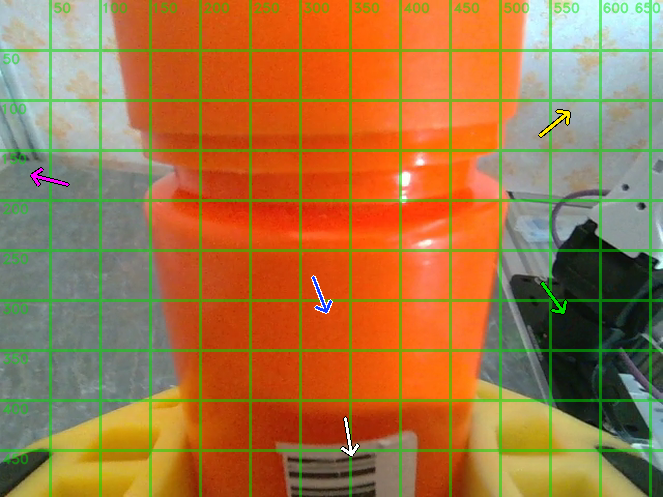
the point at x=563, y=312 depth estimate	38.4 cm.
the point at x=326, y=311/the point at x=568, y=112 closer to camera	The point at x=326, y=311.
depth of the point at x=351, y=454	5.6 cm.
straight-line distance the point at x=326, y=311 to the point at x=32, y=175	70.0 cm.
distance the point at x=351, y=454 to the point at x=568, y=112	66.9 cm.
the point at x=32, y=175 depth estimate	58.9 cm.
